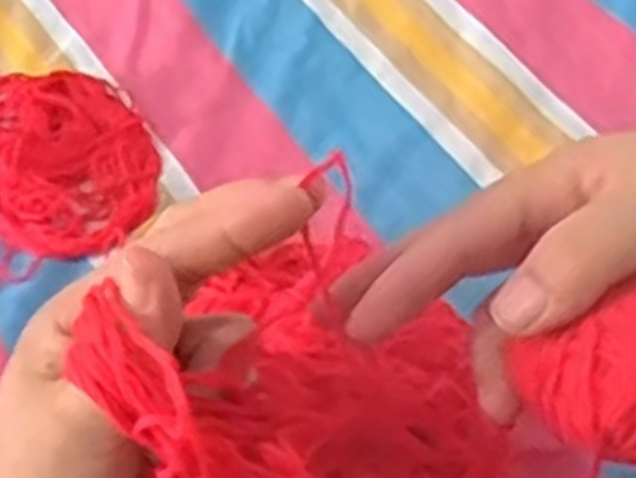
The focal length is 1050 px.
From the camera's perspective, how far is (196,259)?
289 mm

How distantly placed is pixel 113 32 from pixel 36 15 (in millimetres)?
56

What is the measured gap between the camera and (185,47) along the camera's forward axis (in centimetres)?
65.8

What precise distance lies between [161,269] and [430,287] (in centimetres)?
8.2

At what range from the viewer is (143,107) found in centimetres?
63.7

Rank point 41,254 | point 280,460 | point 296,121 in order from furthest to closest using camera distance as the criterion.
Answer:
1. point 296,121
2. point 41,254
3. point 280,460

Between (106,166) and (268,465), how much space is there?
1.157 feet

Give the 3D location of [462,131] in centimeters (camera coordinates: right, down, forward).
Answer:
(8.5, -6.3, 62.5)

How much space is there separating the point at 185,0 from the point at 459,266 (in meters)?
0.423

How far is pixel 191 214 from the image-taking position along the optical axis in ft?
0.979

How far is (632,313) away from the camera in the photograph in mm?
268

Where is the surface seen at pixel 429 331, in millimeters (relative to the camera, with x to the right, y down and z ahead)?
(45, 38, 426)

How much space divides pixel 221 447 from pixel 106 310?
0.050 m

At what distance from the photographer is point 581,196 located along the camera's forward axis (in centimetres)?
29.7

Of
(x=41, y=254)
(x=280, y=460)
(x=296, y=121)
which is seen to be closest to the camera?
(x=280, y=460)

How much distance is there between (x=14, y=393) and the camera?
288mm

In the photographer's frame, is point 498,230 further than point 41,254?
No

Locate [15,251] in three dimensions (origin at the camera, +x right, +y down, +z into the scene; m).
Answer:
(-0.169, 0.007, 0.579)

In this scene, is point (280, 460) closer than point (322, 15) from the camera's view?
Yes

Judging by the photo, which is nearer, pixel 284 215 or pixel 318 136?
pixel 284 215

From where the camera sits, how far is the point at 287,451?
28.5 centimetres

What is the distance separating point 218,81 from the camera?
64.4cm

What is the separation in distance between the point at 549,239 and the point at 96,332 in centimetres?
11.8
